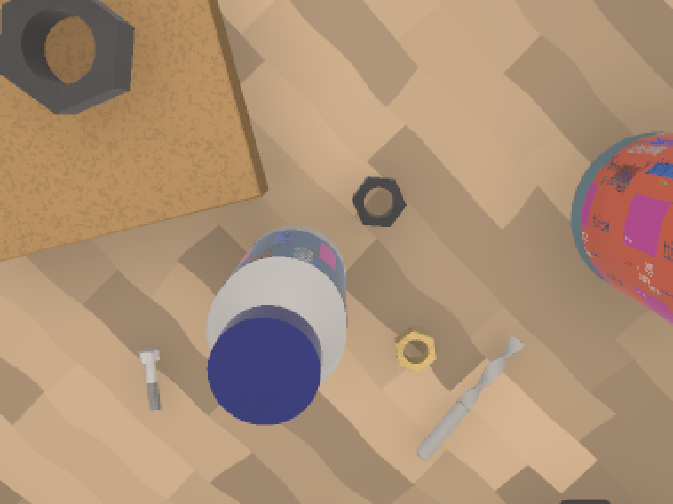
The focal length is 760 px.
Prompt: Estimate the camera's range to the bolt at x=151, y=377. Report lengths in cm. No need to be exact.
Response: 32 cm.

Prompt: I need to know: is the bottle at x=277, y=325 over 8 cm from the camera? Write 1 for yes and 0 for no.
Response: 1

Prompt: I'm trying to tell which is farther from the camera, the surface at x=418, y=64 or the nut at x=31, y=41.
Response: The surface at x=418, y=64.

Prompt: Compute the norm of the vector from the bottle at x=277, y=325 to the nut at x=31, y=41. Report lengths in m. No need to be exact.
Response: 0.14 m.

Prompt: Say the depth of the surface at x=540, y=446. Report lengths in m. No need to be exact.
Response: 0.33 m.

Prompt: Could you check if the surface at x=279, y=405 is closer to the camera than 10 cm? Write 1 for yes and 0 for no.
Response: 0

